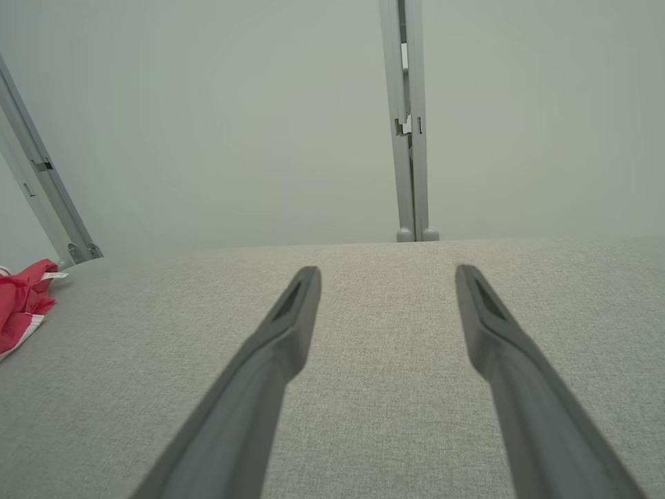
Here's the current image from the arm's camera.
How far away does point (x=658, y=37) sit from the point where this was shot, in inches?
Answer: 20.7 in
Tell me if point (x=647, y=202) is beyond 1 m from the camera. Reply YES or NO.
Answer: NO
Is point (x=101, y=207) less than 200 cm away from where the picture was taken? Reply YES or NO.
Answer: YES
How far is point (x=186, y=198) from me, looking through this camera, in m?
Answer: 0.974 m
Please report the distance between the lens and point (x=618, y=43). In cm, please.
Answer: 55.0 cm
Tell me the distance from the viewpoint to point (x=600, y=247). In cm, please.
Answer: 39.8 cm
